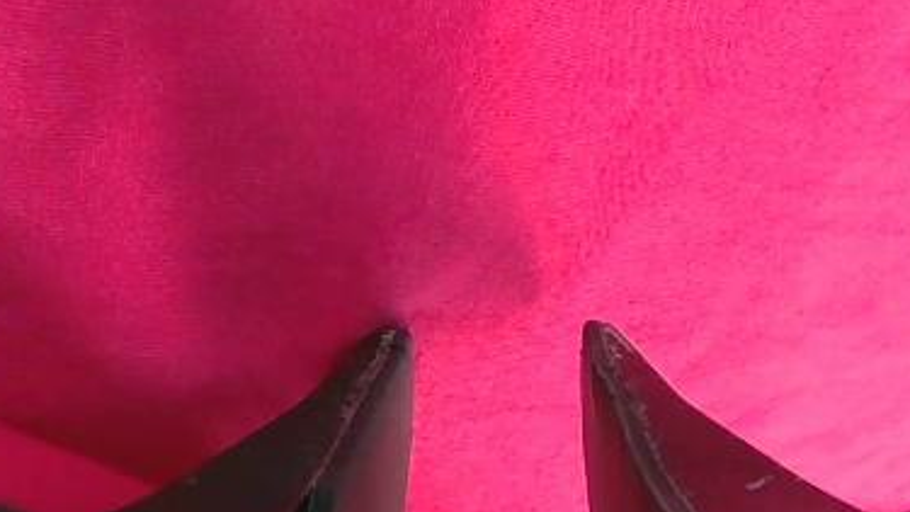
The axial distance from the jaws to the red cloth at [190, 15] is 0.7 centimetres.
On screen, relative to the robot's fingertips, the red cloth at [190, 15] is higher.
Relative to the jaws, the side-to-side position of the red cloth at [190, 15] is 3.5 centimetres to the left.
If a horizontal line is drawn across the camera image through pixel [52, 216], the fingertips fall below it.
